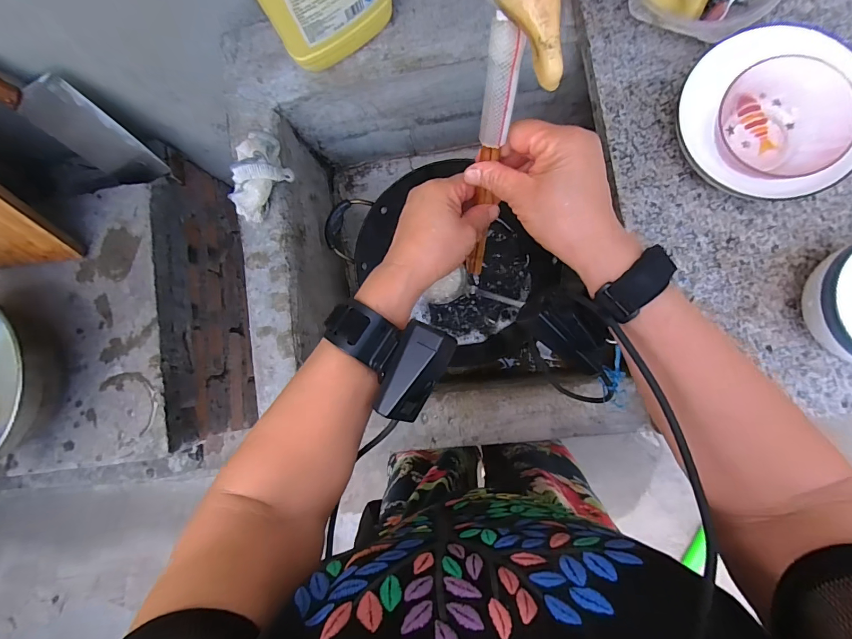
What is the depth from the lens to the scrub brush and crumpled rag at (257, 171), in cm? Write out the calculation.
Opposite edges: (258, 131), (258, 223)
True size parallel to the image plane ≈ 12.2 cm
Apparent size = 223 − 131 = 92 px
Focal length ≈ 410 px
Depth = focal length × true size / apparent size = 410 × 12.2 / 92 = 54.4 cm
